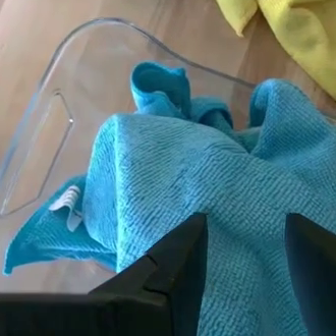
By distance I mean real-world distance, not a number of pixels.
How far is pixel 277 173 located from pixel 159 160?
5.4 centimetres

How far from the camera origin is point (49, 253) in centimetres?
21.2

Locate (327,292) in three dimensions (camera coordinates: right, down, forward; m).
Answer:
(0.035, 0.028, 0.068)

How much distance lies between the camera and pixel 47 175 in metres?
0.298

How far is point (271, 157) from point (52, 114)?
210mm

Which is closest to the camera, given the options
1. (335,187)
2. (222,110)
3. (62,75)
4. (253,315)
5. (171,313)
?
(171,313)

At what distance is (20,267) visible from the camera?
0.966ft

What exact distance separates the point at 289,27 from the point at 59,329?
0.257 m

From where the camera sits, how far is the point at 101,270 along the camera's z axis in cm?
27.8

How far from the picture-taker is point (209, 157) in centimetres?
14.3

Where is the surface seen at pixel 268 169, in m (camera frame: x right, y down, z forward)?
(0.043, 0.001, 0.138)

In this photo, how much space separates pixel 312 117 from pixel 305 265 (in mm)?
101

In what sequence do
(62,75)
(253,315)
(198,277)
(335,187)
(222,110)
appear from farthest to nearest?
(62,75), (222,110), (335,187), (253,315), (198,277)

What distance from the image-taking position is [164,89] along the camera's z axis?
207 millimetres

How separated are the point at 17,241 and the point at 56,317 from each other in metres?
0.180

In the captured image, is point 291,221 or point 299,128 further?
point 299,128

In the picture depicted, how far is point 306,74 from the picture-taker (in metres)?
0.257

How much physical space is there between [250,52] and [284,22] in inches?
1.55

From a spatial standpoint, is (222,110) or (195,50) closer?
(222,110)

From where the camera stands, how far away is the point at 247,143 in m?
0.185

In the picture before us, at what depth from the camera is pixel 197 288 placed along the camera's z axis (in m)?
0.082

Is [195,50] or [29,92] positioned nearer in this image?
[195,50]

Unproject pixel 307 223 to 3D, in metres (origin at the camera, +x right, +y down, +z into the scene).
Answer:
(0.040, 0.016, 0.089)
